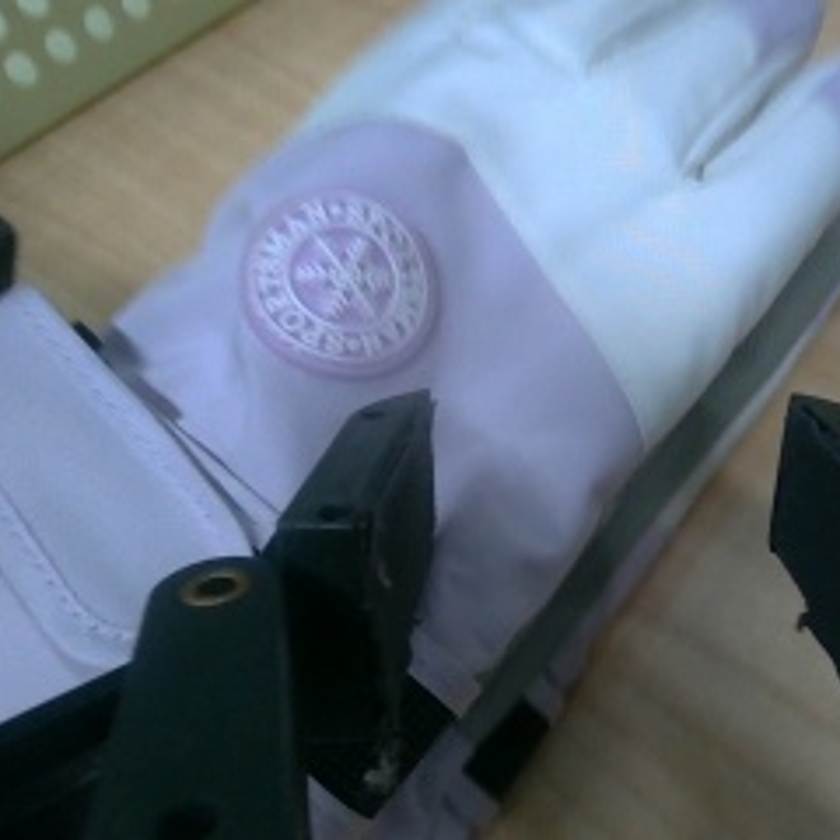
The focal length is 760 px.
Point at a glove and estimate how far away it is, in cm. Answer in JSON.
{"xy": [523, 229], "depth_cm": 12.8}
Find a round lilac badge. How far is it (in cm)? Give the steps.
Pixel: (337, 281)
Endpoints: (246, 283), (432, 283)
Span in the image = 432 - 246 = 186 px
Real span: about 2.8 cm
Distance from the camera = focal length * real span / span in the image = 760 * 2.8 / 186 = 11.4 cm
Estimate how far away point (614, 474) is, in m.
0.118
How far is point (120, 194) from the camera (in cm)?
24.0
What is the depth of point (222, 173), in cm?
24.2
